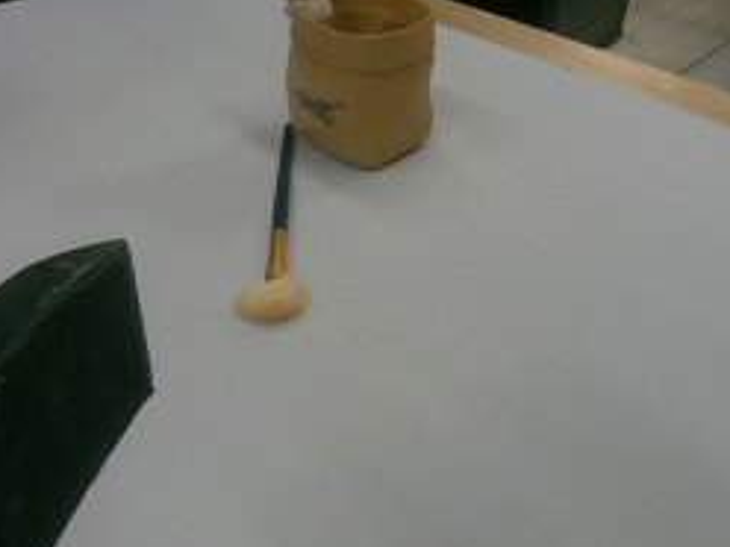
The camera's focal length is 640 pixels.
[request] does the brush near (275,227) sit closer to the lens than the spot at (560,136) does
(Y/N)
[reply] Y
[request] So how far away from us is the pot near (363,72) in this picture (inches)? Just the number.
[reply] 12.6
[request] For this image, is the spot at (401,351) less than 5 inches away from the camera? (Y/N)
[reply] N
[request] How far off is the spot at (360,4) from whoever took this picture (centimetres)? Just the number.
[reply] 36.7
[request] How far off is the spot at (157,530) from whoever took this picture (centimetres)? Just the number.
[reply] 20.5
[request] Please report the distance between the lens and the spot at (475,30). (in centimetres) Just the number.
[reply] 57.1
